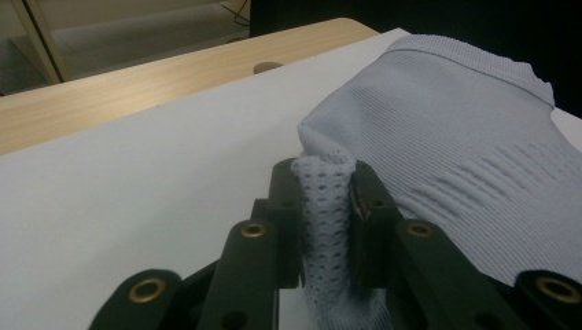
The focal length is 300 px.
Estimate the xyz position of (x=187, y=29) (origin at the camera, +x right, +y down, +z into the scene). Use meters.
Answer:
(-0.591, -0.768, 1.685)

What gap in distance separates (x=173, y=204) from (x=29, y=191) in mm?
86

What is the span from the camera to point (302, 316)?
6.23 inches

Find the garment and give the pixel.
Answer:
(441, 157)

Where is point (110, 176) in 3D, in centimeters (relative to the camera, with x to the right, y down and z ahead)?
(-12.1, 0.8, 19.8)

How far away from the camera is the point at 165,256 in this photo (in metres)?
0.169

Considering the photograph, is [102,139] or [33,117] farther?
[33,117]

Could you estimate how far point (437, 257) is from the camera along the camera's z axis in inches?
2.42

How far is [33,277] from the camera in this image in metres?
0.151

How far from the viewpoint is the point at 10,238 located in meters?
0.162

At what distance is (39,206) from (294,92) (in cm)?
21.9

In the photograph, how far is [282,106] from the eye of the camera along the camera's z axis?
0.280 metres

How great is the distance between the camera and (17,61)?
123.2 centimetres

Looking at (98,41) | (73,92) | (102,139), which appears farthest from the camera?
(98,41)

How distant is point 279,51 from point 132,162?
253 millimetres

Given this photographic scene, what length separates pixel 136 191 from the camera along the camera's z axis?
7.64 inches

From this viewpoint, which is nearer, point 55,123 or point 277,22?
point 55,123

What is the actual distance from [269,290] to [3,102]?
32.4 cm
